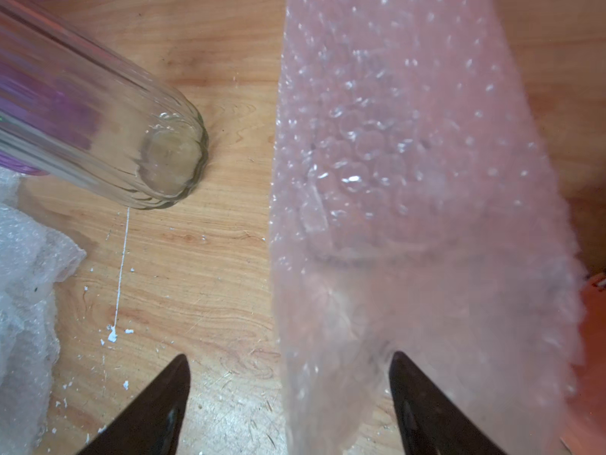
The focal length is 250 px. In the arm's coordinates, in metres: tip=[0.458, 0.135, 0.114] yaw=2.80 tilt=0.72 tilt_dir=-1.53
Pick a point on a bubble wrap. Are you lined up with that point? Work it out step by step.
Bubble wrap: pixel (2, 258)
Spot straight below the gripper: (333, 323)
Gap right in the picture ~ -0.380 m
Gap up in the picture ~ 0.045 m
Picture right, in the arm's axes = (cos(yaw), sin(yaw)) = (cos(2.80), sin(2.80)) = (-0.942, 0.335)
Picture up, in the arm's axes = (-sin(yaw), cos(yaw)) = (-0.335, -0.942)
Move = gap right * picture right + gap up * picture up = -0.380 * (-0.942, 0.335) + 0.045 * (-0.335, -0.942) = (0.343, -0.170) m
Target = tip + move = (0.458, 0.135) + (0.343, -0.170) = (0.801, -0.035) m
Length of the move = sqrt(0.343**2 + (-0.170)**2) = 0.383 m
Lined up (within 0.02 m)? 0.383 >= 0.02, so no
